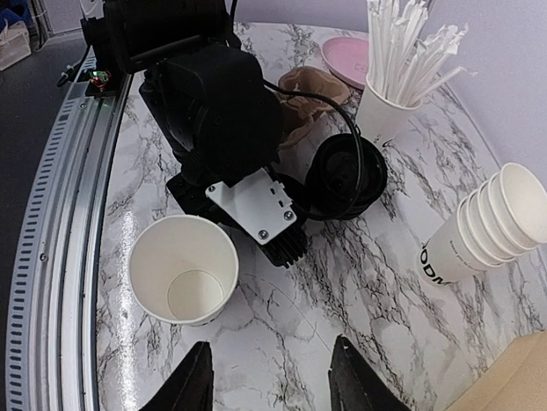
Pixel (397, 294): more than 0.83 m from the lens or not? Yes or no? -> no
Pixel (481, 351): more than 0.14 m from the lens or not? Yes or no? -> yes
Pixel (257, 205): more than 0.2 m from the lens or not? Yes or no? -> yes
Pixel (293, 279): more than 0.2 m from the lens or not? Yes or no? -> yes
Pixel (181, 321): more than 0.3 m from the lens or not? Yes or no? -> no
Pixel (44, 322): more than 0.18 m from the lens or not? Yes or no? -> yes
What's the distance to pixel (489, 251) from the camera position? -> 0.242 m
